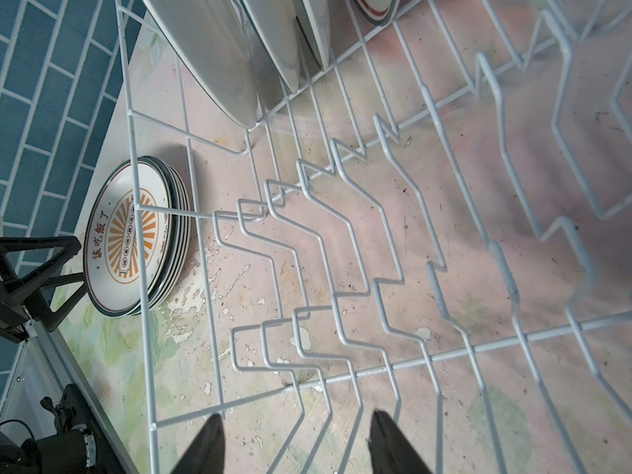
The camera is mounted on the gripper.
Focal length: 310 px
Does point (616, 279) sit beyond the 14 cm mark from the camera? Yep.
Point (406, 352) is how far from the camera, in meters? 0.225 m.
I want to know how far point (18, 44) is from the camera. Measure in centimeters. 43.0 cm.
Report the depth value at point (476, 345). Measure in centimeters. 20.5 cm.
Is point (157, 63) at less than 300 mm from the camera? Nope.
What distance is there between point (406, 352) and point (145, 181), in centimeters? 33.6 cm.
